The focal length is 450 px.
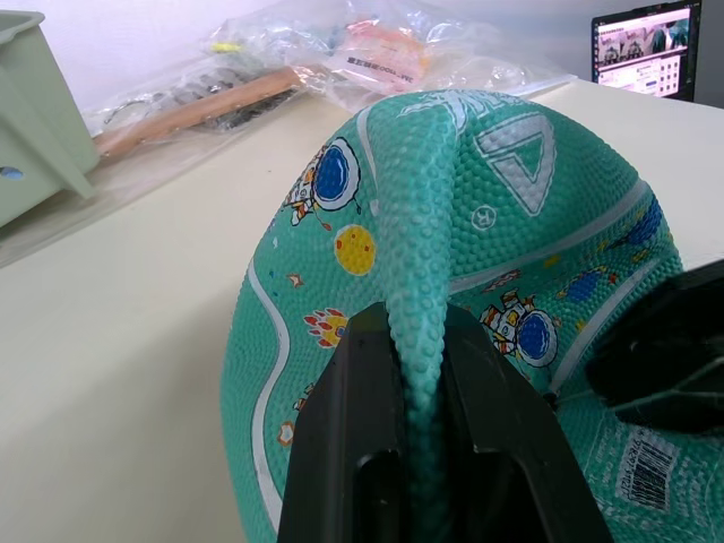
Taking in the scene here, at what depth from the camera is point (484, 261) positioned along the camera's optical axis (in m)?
0.11

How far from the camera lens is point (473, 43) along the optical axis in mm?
552

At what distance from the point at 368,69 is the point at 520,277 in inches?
16.83

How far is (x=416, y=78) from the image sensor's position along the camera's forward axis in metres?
0.48

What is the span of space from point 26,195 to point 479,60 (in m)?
0.47

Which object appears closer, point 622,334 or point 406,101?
point 406,101

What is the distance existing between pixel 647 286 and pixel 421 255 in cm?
10.5

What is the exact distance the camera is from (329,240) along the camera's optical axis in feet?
0.38

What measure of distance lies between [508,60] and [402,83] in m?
0.15

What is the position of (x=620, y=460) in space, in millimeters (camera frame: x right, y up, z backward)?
(75, -55, -129)

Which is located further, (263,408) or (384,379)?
(263,408)

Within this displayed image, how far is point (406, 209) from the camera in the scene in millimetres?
76

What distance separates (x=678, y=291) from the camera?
0.13 metres

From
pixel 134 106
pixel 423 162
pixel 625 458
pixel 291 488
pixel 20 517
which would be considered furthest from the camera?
pixel 134 106

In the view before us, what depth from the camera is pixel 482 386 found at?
0.205 feet

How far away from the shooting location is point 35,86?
0.29 meters

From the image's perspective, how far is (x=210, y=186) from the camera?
1.220 ft

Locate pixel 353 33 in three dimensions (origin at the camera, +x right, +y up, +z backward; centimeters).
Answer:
(-0.9, 28.9, -54.5)

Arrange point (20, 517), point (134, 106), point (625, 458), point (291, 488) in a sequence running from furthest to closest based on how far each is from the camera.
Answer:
1. point (134, 106)
2. point (20, 517)
3. point (625, 458)
4. point (291, 488)

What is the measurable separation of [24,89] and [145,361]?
199 millimetres

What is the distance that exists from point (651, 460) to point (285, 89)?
439 mm

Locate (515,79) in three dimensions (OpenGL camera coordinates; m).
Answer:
(0.171, 0.211, -0.495)

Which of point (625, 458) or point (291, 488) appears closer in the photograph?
point (291, 488)
